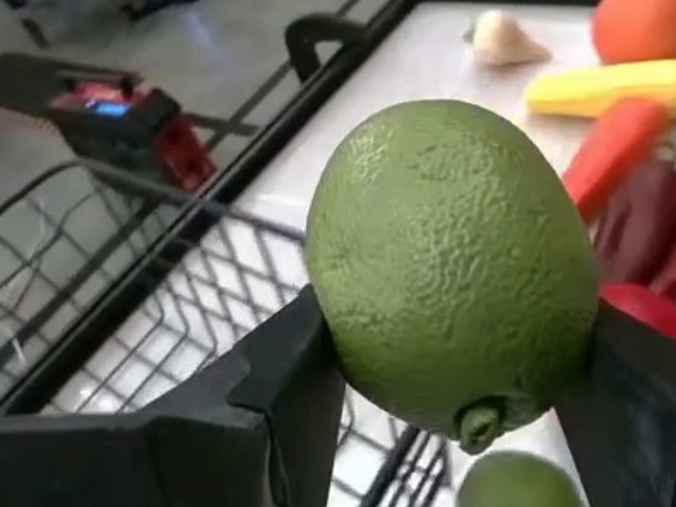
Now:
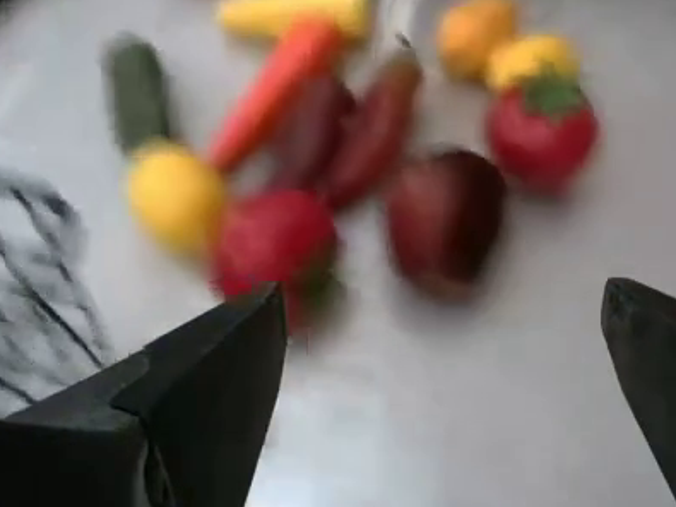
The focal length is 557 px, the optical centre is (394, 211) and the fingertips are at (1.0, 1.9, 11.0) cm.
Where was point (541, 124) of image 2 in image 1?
out of view
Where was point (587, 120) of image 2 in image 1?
out of view
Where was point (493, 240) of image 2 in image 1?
out of view
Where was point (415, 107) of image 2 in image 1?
out of view
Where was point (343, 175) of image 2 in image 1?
out of view
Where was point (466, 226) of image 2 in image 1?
out of view
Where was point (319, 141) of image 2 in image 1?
[653, 232]
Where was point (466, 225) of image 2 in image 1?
out of view
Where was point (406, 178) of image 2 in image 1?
out of view
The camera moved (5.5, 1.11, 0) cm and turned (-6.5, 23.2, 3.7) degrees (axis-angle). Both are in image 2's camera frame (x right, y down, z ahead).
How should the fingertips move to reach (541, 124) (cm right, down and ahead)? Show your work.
In image 1: out of view, so can't triangulate
Depth by eye ≈ 30.3 cm
Right of the camera = (x - centre x) × depth / focal length = (541 - 394) × 30.3 / 557 = 8.0 cm
Down from the camera = (y - centre y) × depth / focal length = (124 - 211) × 30.3 / 557 = -4.7 cm
Offset = (right, down, depth) - fingertips = (8.0, -4.7, 30.3) - (1.0, 1.9, 11.0) = (7.0, -6.6, 19.3) cm
Would the fingertips close on that exact spot? no
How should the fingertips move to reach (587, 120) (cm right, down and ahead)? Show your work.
In image 1: out of view, so can't triangulate
Depth by eye ≈ 30.7 cm
Right of the camera = (x - centre x) × depth / focal length = (587 - 394) × 30.7 / 557 = 10.6 cm
Down from the camera = (y - centre y) × depth / focal length = (120 - 211) × 30.7 / 557 = -5.0 cm
Offset = (right, down, depth) - fingertips = (10.6, -5.0, 30.7) - (1.0, 1.9, 11.0) = (9.6, -6.9, 19.7) cm
Would the fingertips close on that exact spot? no
